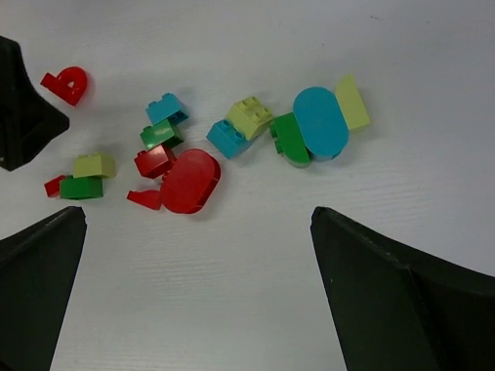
Is it accurate to tell a viewer of this photo that the light blue brick seen at (170,108) sits on the right side of the yellow-green brick seen at (250,116)?
(A) no
(B) yes
(A) no
If the yellow-green brick seen at (250,116) is to end up where the green brick seen at (163,133) is now, must it go right or left in the camera view?
(A) left
(B) right
(A) left
Were the photo reflected across its vertical midline, where would the green brick seen at (163,133) end up, right or left?
(A) right
(B) left
(A) right
